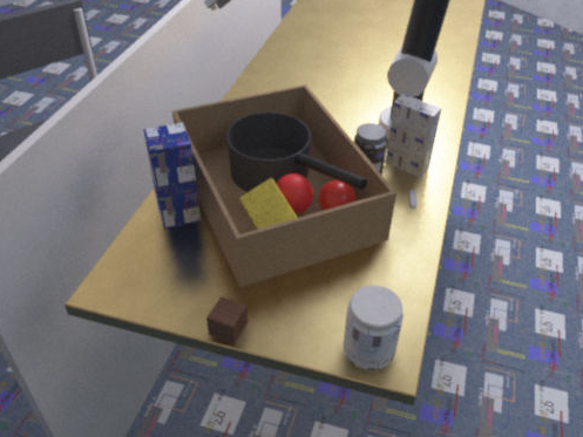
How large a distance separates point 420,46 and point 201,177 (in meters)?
0.529

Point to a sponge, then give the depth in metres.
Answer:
[266, 205], 1.103 metres

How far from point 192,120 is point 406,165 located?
465 mm

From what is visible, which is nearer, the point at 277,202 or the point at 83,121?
the point at 277,202

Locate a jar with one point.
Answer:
(372,327)

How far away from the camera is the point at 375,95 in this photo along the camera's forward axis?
153.1 centimetres

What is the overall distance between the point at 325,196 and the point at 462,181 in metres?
1.707

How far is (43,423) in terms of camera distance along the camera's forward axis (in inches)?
54.41

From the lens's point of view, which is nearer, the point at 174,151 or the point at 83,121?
the point at 174,151

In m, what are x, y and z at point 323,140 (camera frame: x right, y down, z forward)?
(0.069, -0.172, 1.304)

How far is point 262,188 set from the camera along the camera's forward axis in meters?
1.120

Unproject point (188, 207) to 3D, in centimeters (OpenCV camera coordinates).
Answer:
(-19.3, -2.1, 114.7)

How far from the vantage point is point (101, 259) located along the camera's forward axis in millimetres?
1107

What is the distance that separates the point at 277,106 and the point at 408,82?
29.2cm

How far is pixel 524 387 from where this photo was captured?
1921mm

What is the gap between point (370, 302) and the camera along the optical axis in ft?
2.928

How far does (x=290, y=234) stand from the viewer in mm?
1025

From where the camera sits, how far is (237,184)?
1.252m

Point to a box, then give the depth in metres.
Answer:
(412,135), 1.237 metres

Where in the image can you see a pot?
(276,143)
